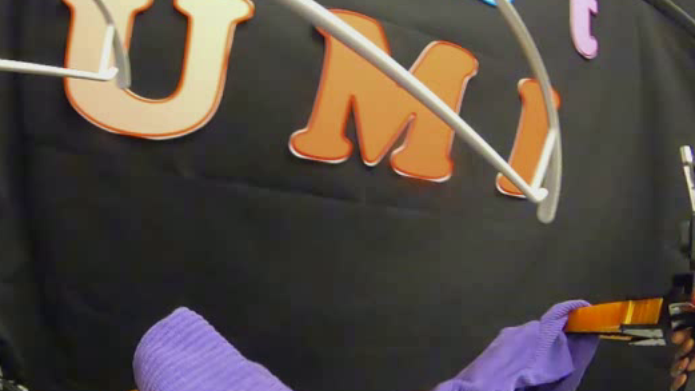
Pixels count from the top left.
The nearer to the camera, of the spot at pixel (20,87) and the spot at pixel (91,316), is the spot at pixel (20,87).
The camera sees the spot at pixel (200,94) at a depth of 674 millimetres.
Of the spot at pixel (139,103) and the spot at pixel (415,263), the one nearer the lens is the spot at pixel (139,103).
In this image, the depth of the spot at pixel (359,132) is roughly 789 millimetres.
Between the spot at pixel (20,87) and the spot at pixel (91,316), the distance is 570 millimetres.
